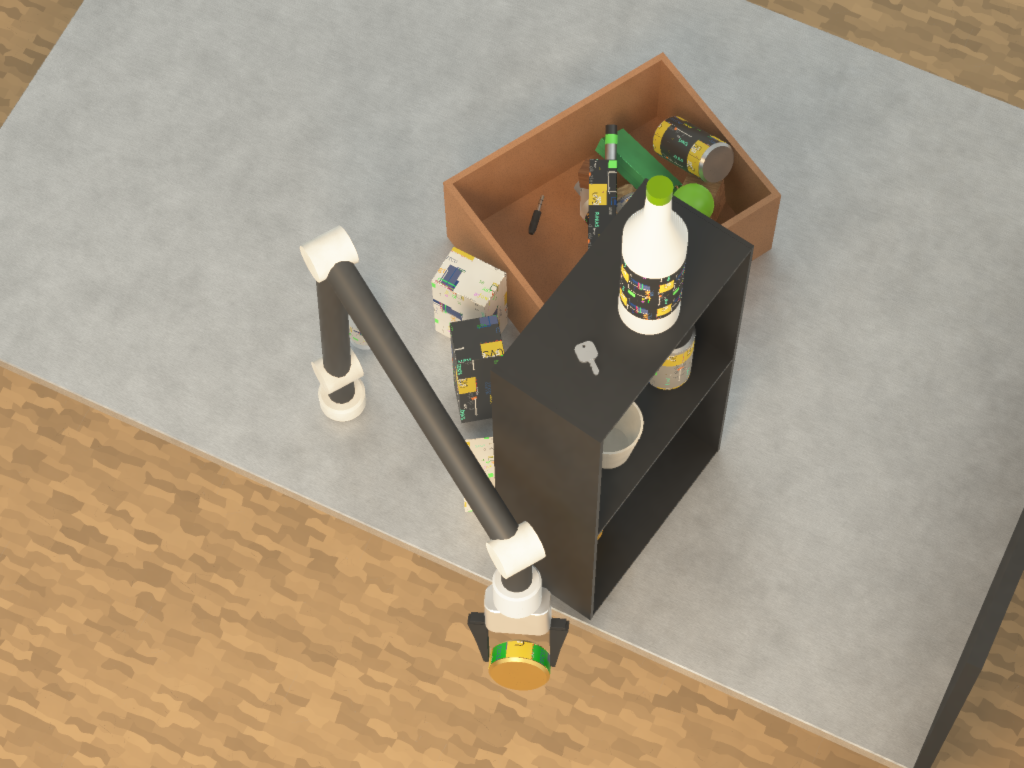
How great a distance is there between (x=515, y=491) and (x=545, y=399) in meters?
0.344

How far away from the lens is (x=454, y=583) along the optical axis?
13.876ft

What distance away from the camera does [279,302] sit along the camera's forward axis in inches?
148.41

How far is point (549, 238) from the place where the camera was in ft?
12.492

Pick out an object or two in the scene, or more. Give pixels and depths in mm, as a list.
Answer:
- box [468,291]: 3586 mm
- bottle [653,262]: 2855 mm

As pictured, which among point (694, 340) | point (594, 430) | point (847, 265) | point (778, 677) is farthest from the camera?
point (847, 265)

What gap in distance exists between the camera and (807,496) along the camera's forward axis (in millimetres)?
3628

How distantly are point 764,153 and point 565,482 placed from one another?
0.925 m

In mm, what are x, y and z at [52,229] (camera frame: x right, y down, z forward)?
(-711, -239, 3826)

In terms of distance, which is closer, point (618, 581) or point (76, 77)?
point (618, 581)

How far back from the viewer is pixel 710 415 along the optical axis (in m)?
3.566

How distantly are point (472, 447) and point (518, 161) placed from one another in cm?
47.6

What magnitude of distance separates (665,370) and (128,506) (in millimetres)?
1353

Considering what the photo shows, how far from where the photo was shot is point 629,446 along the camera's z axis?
3.223 m

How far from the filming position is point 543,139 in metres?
3.722

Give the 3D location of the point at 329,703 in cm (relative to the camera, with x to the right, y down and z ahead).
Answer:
(-30.6, 53.6, 414.3)

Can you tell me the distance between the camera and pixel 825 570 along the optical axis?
358.0 cm

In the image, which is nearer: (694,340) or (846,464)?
(694,340)
